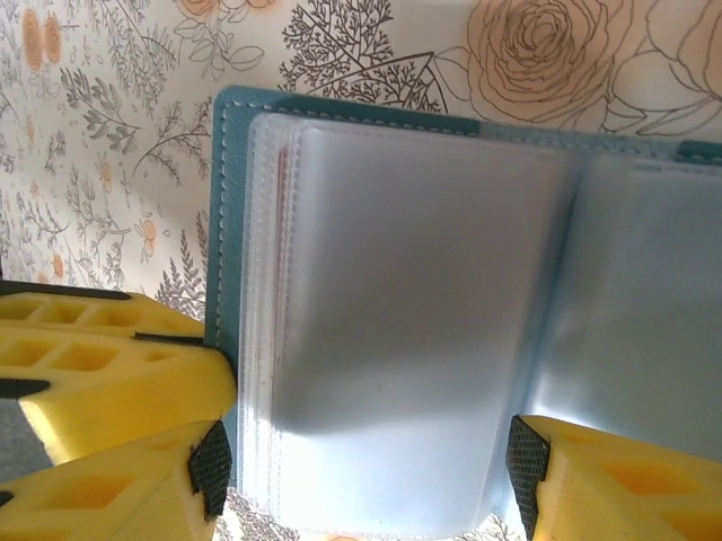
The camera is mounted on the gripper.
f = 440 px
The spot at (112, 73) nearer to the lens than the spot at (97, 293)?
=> nope
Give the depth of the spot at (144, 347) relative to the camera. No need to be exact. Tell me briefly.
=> Looks like 4 inches.
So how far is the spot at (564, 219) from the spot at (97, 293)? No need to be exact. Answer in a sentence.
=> They're about 5 inches apart.
